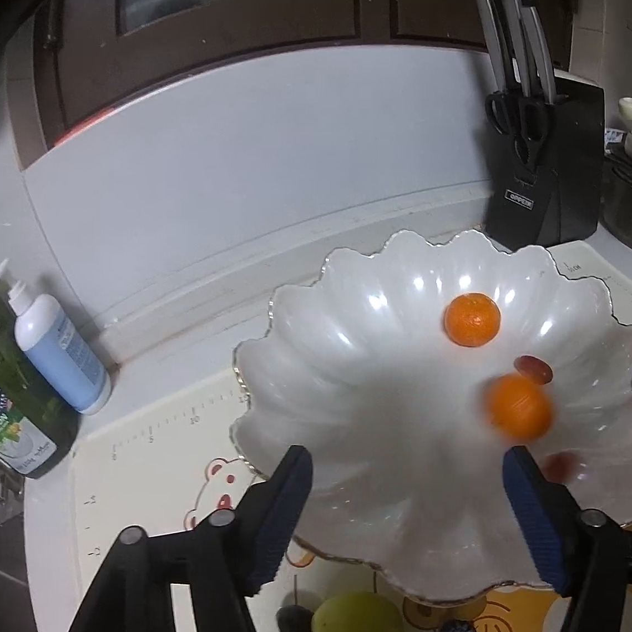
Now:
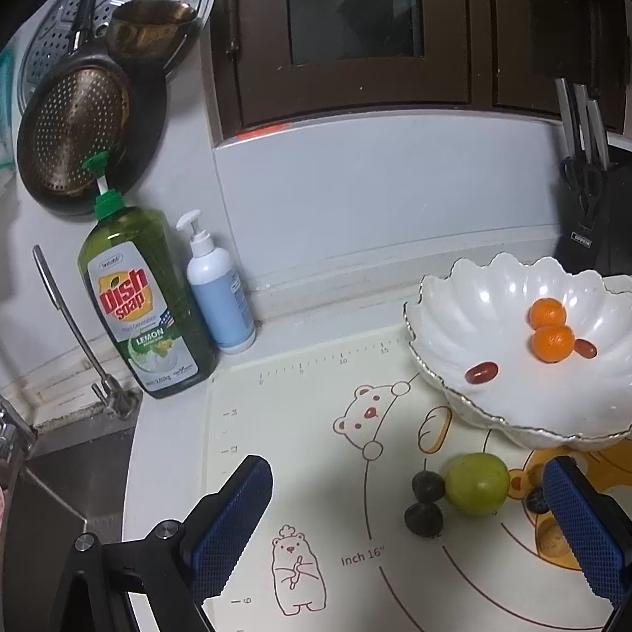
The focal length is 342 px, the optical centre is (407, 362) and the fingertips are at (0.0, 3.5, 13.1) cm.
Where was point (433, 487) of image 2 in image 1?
out of view
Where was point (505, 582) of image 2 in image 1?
out of view
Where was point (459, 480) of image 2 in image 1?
out of view
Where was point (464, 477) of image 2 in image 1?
out of view
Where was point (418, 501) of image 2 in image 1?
out of view
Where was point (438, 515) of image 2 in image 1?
out of view
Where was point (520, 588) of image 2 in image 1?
out of view
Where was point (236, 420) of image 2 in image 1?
[94, 512]
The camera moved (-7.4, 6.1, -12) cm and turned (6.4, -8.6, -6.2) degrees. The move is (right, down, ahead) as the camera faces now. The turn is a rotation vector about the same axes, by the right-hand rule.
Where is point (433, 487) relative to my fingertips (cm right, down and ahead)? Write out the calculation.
In image 1: out of view, so can't triangulate
Depth by eye ≈ 24.4 cm
Right of the camera ≈ 1.9 cm
Down from the camera ≈ 9.4 cm
Offset = (right, down, depth) - fingertips = (1.9, 9.4, 24.4) - (0.0, 3.5, 13.1) = (1.9, 5.9, 11.3) cm
Between the fingers? no
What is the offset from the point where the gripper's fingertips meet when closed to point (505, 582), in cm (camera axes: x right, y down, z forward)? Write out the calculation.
In image 1: out of view, so can't triangulate
Depth by eye ≈ 20.4 cm
Right of the camera ≈ 7.1 cm
Down from the camera ≈ 16.0 cm
Offset = (right, down, depth) - fingertips = (7.1, 16.0, 20.4) - (0.0, 3.5, 13.1) = (7.1, 12.5, 7.3) cm
Between the fingers? no
